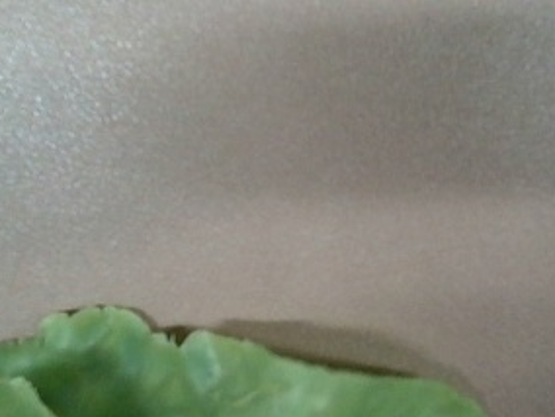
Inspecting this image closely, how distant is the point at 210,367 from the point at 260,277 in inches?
0.76

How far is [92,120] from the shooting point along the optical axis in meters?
0.138

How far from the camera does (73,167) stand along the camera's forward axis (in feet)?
0.457

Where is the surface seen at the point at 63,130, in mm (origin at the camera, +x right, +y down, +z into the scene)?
(-37, -13, 139)

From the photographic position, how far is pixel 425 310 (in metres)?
0.139

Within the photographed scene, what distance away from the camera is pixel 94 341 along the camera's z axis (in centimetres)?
13.6

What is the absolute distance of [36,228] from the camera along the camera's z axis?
141 mm

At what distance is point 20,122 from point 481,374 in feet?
0.313

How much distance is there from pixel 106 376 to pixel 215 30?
63 millimetres

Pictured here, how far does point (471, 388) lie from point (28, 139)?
0.305 ft

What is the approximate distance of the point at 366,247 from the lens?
0.453 ft

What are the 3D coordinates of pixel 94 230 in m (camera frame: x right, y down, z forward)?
(-0.033, 0.004, 0.141)

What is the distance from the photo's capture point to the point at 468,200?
13.6 cm

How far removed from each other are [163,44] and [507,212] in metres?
0.067

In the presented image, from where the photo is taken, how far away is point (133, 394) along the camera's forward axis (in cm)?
13.3

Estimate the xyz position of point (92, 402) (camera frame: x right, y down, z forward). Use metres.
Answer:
(-0.032, 0.034, 0.134)

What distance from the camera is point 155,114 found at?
137mm

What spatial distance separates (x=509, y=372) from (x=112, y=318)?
0.075 m
